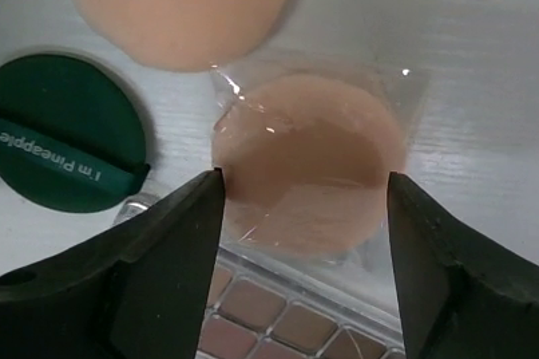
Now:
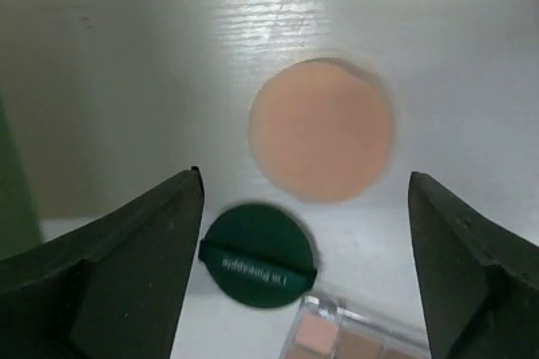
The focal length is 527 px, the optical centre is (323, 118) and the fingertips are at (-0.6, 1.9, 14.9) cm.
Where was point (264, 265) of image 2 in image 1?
[67, 150]
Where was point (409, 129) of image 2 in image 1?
out of view
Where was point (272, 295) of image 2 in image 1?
[78, 194]
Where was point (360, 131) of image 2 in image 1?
out of view
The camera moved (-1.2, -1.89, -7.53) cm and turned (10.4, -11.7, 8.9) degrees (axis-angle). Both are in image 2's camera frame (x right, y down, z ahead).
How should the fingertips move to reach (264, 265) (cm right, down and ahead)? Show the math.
Same point in image 1: (67, 150)
Lens distortion: small
Corrected for the turn = (67, 150) rotated by (-10.4, 11.7, -8.9) degrees = (198, 272)
Shift in x = 198 - 264 = -66 px
Pixels from centre = 198 - 323 = -125 px
Depth = (focal length * move right - pixels from centre * move ahead) / shift = (527 * (-1.2) - (-125) * (-7.53)) / (-66) = (-632.4 - 941.25) / (-66) = -1573.65 / (-66) = 23.8 cm
Right of the camera = (x - centre x) * depth / focal length = (264 - 323) * 23.8 / 527 = -2.7 cm
Down from the camera = (y - centre y) * depth / focal length = (265 - 118) * 23.8 / 527 = 6.6 cm
Offset = (right, down, depth) - fingertips = (-2.7, 6.6, 23.8) - (-0.6, 1.9, 14.9) = (-2.1, 4.7, 8.9) cm
Between the fingers? no
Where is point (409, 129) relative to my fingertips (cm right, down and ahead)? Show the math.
Same point in image 1: out of view, so can't triangulate
Estimated depth: about 21.6 cm
Right of the camera = (x - centre x) * depth / focal length = (409 - 323) * 21.6 / 527 = 3.5 cm
Down from the camera = (y - centre y) * depth / focal length = (129 - 118) * 21.6 / 527 = 0.5 cm
Offset = (right, down, depth) - fingertips = (3.5, 0.5, 21.6) - (-0.6, 1.9, 14.9) = (4.1, -1.4, 6.7) cm
Between the fingers? no
